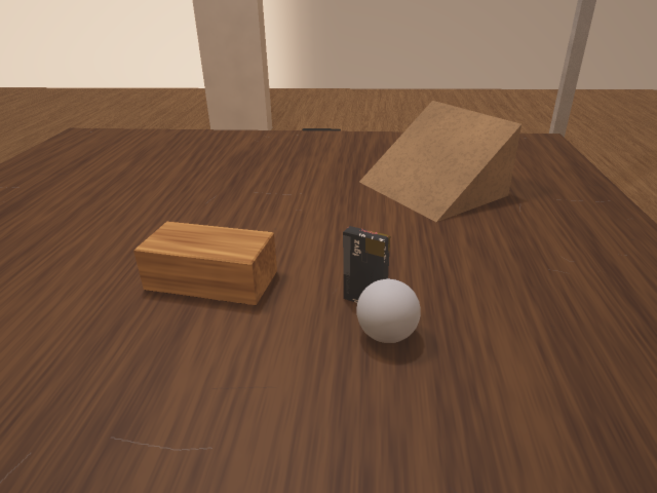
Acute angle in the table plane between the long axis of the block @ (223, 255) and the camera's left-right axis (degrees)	14 degrees
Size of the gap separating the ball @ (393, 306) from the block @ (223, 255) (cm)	7 centimetres
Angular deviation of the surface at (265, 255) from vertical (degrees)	1 degree
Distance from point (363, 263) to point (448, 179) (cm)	18 centimetres
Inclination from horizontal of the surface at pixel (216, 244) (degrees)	0 degrees
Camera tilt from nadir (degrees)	60 degrees
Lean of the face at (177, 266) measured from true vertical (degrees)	0 degrees
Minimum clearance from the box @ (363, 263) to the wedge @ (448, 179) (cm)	13 centimetres
